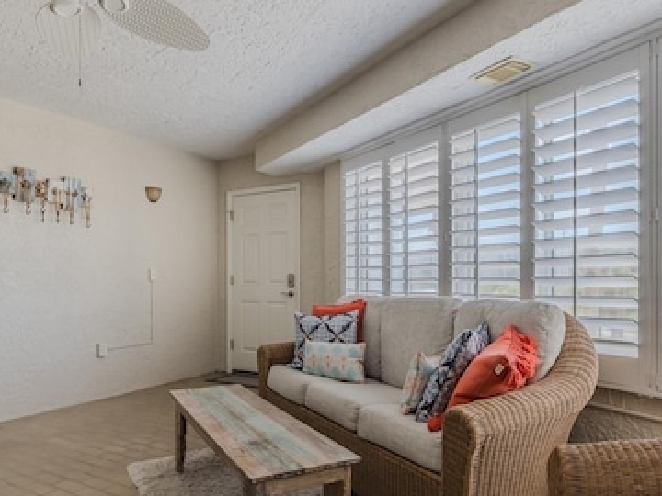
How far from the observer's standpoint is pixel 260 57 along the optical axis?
297cm

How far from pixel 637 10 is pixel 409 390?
1863mm

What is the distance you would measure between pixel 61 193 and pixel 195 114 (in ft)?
4.31

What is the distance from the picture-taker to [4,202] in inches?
142

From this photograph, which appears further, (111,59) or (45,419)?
(45,419)

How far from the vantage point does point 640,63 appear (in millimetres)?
2226

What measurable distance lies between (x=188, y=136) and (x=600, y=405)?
13.0 ft

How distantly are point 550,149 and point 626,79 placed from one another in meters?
0.43

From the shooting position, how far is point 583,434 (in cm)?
233

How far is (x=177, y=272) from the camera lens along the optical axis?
16.5 ft

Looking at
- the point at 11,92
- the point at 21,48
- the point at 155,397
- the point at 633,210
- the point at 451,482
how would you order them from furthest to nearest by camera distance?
the point at 155,397 > the point at 11,92 > the point at 21,48 > the point at 633,210 > the point at 451,482

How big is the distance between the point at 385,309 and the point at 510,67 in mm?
1560

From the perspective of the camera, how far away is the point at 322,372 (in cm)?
294

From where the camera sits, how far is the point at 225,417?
2.11 m

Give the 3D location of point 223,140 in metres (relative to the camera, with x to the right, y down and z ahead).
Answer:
(-1.06, -1.04, 4.72)

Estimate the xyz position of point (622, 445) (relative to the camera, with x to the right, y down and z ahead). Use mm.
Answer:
(777, 533, 1271)

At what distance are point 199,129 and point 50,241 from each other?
1.60m

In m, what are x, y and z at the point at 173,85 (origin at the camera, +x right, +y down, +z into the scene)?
(-1.11, -1.13, 3.39)

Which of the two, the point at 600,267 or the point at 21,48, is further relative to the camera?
the point at 21,48

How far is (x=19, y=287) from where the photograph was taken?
3.68 m

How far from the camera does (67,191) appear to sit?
3997 mm

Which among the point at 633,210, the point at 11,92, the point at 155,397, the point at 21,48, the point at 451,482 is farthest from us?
the point at 155,397
